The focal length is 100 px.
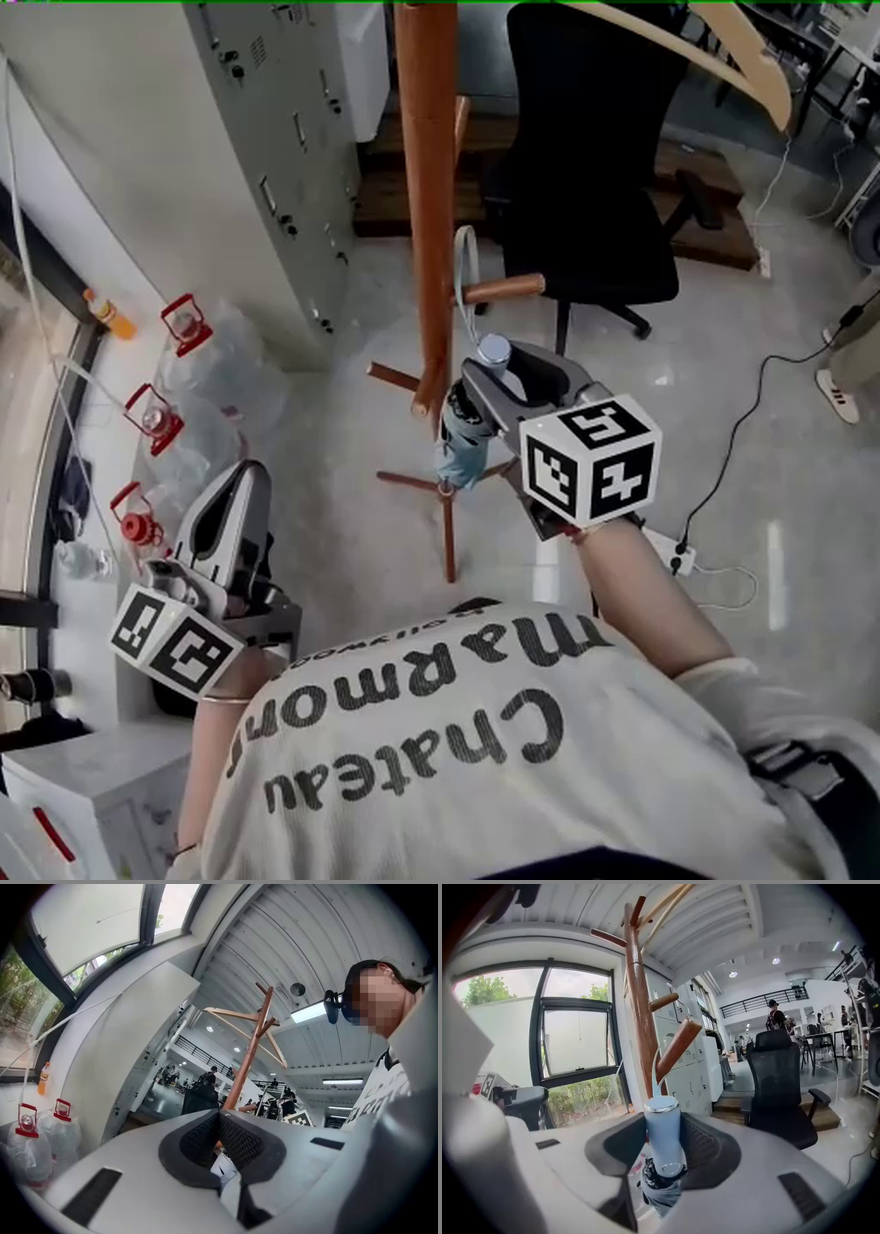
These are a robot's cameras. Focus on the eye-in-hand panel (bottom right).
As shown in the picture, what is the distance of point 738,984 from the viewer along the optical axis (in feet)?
13.285

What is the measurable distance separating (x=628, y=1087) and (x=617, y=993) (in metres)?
1.203

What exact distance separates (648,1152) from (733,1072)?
2.846 meters

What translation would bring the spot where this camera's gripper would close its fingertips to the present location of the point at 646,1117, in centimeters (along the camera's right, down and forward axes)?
(-0.9, 0.3, -1.1)

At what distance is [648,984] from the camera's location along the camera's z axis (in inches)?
29.83

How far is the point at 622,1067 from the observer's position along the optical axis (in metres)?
1.212

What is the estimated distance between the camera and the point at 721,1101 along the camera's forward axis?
1482 millimetres

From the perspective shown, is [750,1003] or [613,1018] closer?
[613,1018]

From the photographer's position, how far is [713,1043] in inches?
63.09

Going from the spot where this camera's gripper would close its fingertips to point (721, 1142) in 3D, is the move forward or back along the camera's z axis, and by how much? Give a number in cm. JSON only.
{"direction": "back", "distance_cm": 5.4}

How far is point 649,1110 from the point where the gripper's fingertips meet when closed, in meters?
0.015

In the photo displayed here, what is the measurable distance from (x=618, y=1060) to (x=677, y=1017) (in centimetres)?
84.8

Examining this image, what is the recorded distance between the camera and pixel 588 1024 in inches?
43.04

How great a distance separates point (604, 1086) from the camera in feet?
4.060

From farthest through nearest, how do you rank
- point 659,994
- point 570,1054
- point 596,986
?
point 596,986 → point 570,1054 → point 659,994

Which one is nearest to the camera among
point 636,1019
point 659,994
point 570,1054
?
point 636,1019

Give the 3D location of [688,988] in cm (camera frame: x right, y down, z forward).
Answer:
(70.2, -202.1, 245.1)

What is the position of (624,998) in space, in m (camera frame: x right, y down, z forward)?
(-0.430, -0.706, 1.025)

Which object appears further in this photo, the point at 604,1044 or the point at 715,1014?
the point at 715,1014

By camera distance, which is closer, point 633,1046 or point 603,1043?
point 633,1046

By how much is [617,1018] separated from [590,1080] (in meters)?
0.833

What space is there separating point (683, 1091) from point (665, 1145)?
85.7cm

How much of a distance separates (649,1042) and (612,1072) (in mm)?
1187

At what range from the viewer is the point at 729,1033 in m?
5.430

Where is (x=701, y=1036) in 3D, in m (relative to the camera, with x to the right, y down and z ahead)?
(0.535, -0.344, 1.362)

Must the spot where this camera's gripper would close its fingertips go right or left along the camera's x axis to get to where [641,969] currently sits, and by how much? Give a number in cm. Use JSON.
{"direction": "left", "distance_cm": 3.0}

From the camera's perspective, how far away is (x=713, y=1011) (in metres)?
5.107
